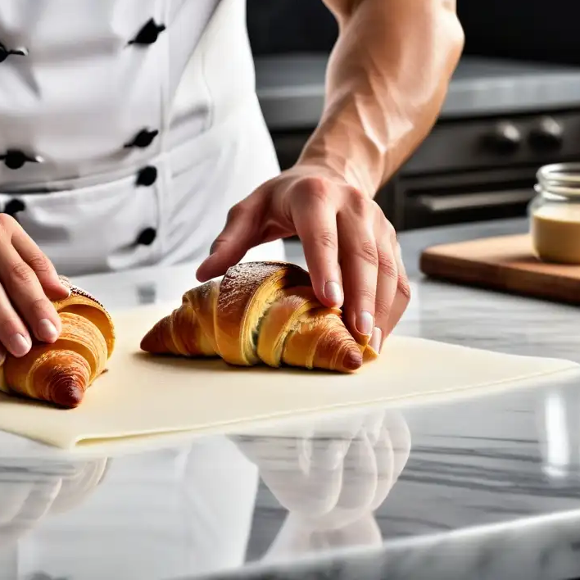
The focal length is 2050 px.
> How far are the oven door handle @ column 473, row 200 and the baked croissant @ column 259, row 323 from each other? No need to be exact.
About 146 cm.
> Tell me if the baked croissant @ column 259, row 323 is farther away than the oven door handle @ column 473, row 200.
no
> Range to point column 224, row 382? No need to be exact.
136 cm, roughly.
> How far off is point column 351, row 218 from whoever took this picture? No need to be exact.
Depth: 147 cm.
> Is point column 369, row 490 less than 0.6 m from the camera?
no
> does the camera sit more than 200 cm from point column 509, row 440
no
